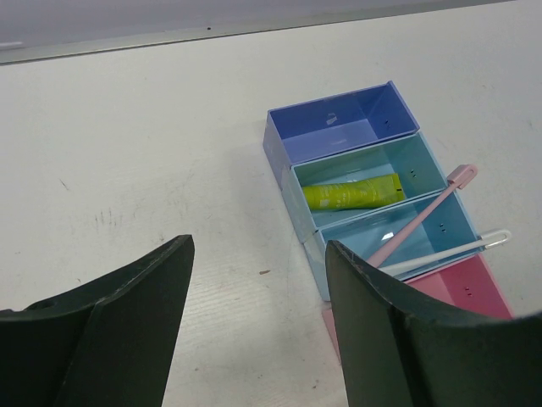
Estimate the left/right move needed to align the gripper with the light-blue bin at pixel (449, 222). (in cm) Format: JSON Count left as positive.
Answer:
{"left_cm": -21.0}
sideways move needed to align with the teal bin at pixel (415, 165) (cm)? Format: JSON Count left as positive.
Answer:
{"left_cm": -18.1}
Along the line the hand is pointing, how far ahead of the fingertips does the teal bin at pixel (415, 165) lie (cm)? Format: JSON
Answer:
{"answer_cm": 21.8}
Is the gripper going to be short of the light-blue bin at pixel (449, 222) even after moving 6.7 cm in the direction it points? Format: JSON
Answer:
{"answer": true}
